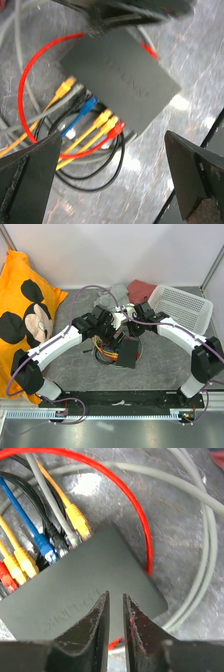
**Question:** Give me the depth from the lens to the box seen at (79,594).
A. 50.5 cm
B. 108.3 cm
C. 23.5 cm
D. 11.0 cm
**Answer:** C

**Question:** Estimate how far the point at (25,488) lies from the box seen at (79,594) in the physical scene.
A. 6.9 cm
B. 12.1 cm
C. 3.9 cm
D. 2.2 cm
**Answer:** B

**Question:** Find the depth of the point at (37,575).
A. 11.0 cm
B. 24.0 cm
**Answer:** B

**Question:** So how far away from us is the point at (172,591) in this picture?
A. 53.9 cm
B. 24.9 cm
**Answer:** B

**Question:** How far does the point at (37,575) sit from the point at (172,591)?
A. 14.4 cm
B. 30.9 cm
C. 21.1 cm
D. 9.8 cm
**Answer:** A

